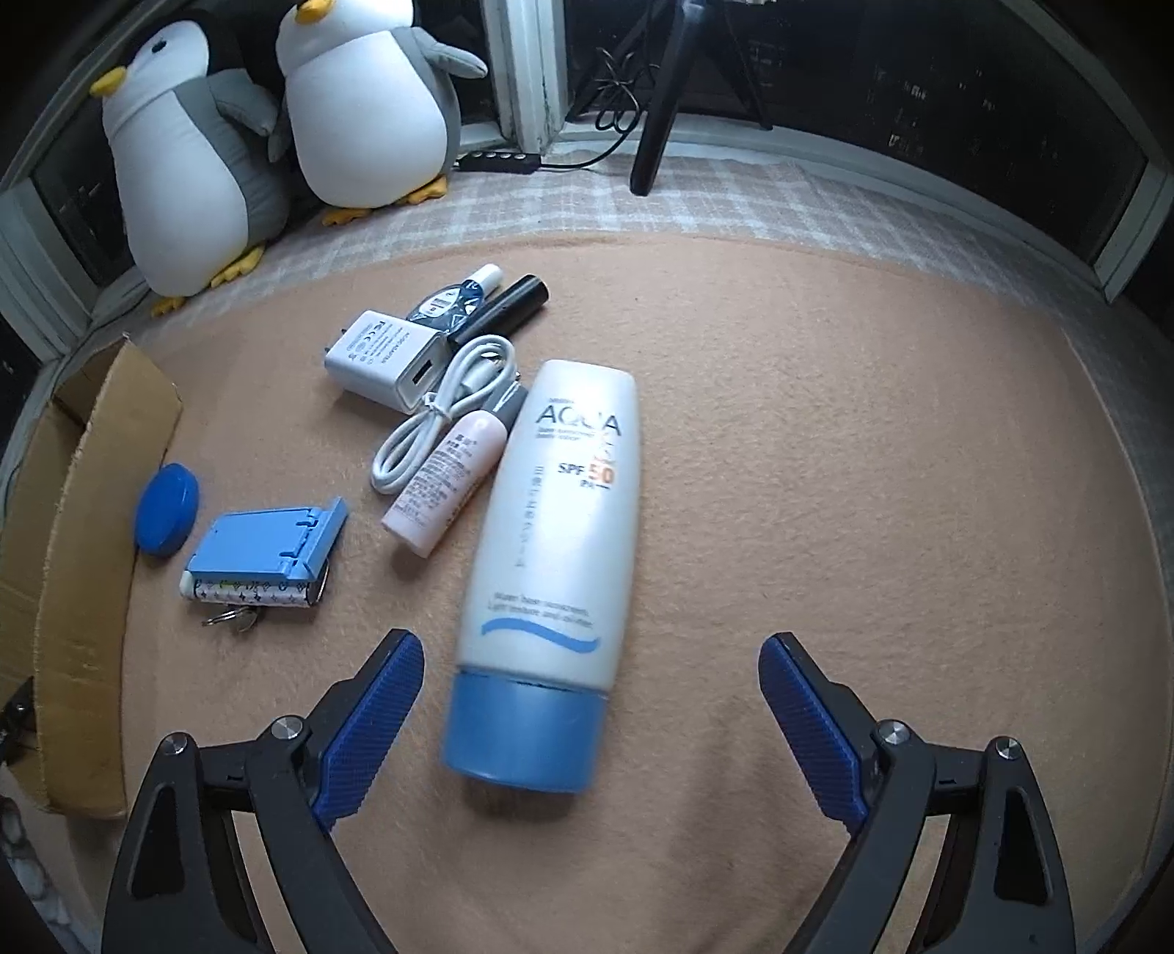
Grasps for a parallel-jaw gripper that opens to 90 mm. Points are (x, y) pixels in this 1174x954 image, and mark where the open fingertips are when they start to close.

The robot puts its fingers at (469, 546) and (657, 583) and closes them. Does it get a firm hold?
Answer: Yes

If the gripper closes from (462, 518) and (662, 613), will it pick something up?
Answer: Yes

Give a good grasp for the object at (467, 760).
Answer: [[460, 544], [668, 573]]

